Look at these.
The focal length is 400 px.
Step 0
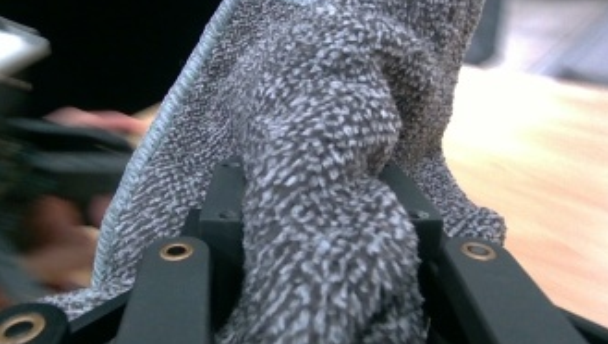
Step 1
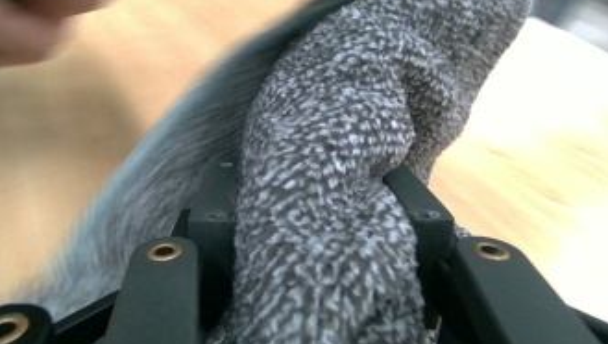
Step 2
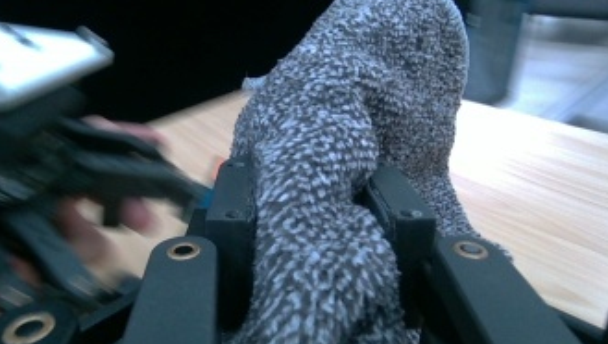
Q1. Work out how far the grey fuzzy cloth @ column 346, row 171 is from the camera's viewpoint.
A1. 3.4 in.

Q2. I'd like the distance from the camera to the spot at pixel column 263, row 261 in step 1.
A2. 2.6 in.

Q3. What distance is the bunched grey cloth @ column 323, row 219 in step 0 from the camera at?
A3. 2.8 in.

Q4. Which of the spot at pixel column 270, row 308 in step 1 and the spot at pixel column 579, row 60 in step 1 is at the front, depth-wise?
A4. The spot at pixel column 270, row 308 in step 1.

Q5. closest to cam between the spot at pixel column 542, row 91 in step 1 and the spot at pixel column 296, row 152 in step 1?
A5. The spot at pixel column 296, row 152 in step 1.

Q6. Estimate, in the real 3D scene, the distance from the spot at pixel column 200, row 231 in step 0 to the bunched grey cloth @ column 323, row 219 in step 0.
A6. 1.0 in.

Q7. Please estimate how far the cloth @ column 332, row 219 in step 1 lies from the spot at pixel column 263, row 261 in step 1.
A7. 0.5 in.

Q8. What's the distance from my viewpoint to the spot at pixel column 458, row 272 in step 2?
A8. 2.7 in.

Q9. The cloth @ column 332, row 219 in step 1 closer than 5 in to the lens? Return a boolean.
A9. True

